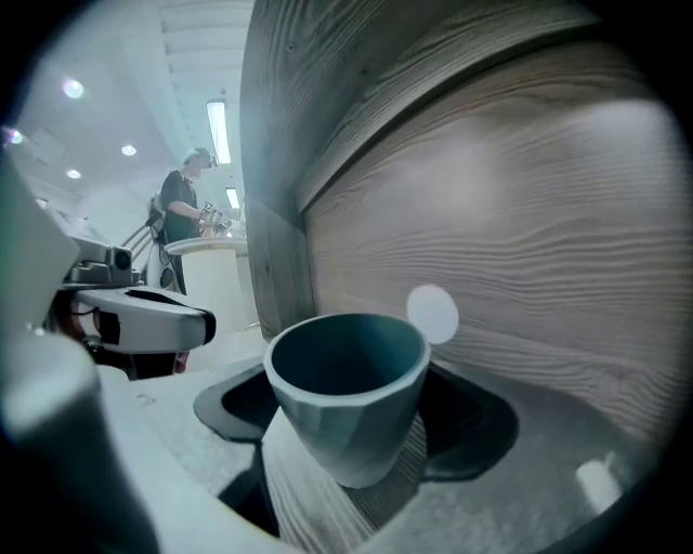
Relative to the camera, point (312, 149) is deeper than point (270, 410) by 143 mm.
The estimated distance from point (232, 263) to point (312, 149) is 796 mm.
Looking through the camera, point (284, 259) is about 352 mm away.
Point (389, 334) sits 92 mm from the camera.
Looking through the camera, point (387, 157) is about 127 mm away.
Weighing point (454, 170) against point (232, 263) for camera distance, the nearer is point (454, 170).
